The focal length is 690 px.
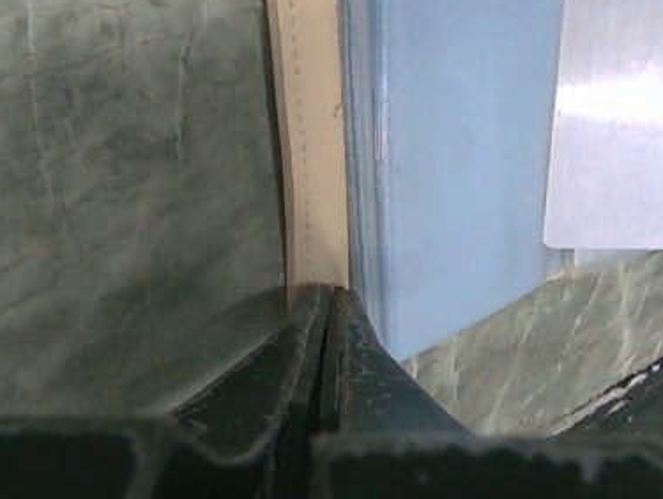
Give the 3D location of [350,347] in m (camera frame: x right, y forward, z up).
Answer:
(0.003, 0.107, -0.015)

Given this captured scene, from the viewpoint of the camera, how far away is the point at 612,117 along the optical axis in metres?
0.158

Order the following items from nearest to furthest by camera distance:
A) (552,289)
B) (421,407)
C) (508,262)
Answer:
(421,407)
(508,262)
(552,289)

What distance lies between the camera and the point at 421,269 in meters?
0.154

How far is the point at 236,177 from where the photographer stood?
13.5 cm

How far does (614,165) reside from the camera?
164 millimetres

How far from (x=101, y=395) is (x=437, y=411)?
80 mm

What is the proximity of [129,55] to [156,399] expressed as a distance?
2.66 inches

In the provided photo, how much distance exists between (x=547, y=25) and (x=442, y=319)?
0.071 m

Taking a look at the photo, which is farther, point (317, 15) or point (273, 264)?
point (273, 264)

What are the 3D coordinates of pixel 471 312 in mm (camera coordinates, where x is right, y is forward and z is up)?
(34, 170, -15)

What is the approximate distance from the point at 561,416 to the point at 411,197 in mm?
135

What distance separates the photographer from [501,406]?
8.54 inches

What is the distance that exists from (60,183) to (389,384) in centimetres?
6.5

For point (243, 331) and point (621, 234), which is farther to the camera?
point (621, 234)

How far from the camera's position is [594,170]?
0.165 metres

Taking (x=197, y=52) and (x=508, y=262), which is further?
(x=508, y=262)

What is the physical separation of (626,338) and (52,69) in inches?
8.30

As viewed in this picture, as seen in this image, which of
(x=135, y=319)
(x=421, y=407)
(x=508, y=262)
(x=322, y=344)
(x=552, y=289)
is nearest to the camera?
(x=421, y=407)

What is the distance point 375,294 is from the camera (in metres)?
0.151

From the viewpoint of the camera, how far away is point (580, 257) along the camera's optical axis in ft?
0.619

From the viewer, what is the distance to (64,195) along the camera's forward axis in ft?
0.389

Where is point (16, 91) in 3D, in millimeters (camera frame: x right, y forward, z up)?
(-49, 108, 25)
